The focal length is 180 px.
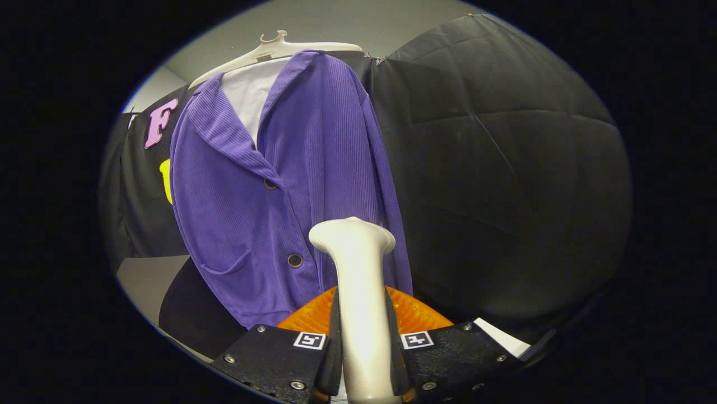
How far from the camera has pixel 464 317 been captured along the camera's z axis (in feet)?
1.872

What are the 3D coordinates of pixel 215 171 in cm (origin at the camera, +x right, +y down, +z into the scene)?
(-21.3, -6.2, 19.7)

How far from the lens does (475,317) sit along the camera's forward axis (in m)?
0.515

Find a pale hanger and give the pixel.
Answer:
[280,49]

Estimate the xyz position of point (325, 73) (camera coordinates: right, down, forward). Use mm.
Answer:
(-57, -238, 202)

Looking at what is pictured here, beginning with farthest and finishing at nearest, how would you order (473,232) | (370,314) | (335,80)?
(473,232)
(335,80)
(370,314)

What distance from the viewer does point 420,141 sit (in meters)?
0.692

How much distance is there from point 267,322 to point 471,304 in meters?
0.709

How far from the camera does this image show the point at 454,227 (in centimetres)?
61.7

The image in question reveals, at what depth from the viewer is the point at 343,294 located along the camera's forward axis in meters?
0.112

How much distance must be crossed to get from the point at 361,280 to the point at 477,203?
54.7cm

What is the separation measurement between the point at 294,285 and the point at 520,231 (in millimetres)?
575

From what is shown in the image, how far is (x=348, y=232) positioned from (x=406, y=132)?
767mm

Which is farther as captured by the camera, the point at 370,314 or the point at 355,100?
the point at 355,100

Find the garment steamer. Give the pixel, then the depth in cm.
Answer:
(358, 280), 12.0 cm

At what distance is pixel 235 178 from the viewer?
0.207 m

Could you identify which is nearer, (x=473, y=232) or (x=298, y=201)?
(x=298, y=201)

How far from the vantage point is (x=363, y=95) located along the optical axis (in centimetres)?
24.0

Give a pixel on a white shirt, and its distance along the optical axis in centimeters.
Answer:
[249,93], 19.4 centimeters

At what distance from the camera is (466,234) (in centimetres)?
56.8

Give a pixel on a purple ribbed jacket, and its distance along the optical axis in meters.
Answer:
[291, 185], 0.227 meters
